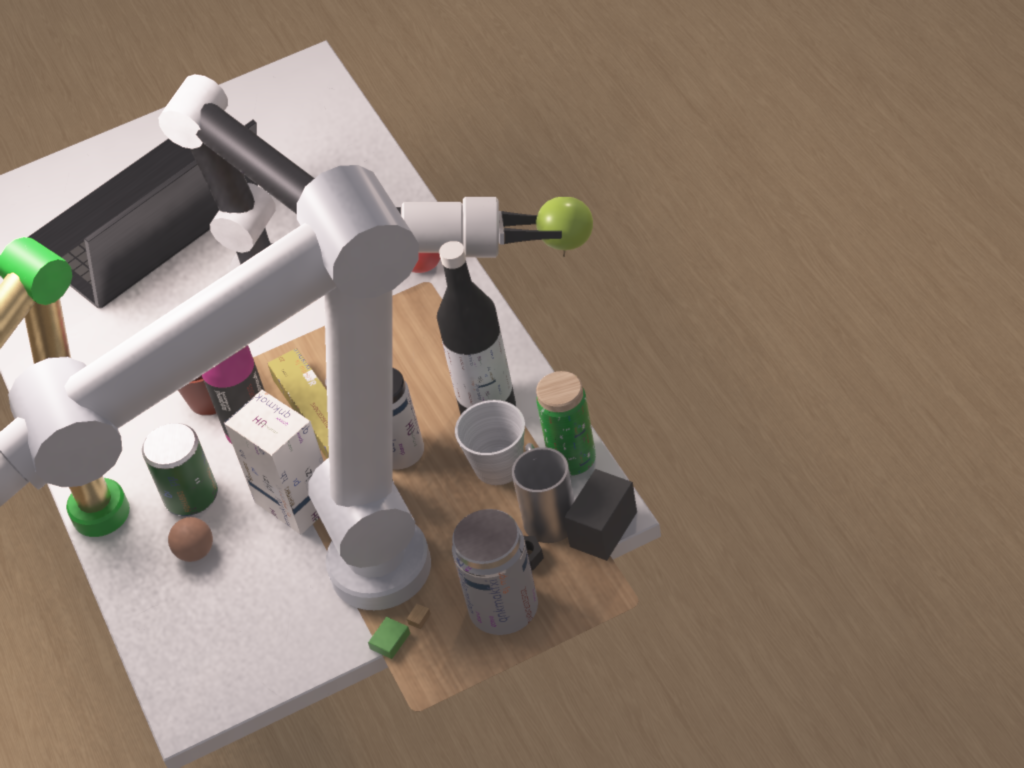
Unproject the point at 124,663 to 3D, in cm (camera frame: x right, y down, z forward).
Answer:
(-48.0, 34.6, 253.0)

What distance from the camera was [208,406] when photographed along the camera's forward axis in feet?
9.05

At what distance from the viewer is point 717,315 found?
376.7 cm

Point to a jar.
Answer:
[566, 419]

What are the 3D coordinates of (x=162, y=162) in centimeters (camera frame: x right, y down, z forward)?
(-53.2, -33.7, 311.2)

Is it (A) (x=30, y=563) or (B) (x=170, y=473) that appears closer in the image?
(B) (x=170, y=473)

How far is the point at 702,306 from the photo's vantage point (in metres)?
3.79

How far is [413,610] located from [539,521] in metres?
0.19

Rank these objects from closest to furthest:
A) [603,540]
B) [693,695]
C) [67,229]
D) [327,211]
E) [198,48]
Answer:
[327,211] → [603,540] → [67,229] → [693,695] → [198,48]

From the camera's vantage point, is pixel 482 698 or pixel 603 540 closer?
pixel 603 540

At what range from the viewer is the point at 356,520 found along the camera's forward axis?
2.40m

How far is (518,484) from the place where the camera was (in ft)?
8.17

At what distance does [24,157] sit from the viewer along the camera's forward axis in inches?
170.56

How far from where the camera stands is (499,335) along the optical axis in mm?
2596

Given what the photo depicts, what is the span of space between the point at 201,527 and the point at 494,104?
184.6 cm

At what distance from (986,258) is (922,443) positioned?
453 mm

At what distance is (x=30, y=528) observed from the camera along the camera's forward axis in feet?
12.02

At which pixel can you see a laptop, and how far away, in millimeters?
(136,227), 2841 millimeters

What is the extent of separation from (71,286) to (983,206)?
69.90 inches
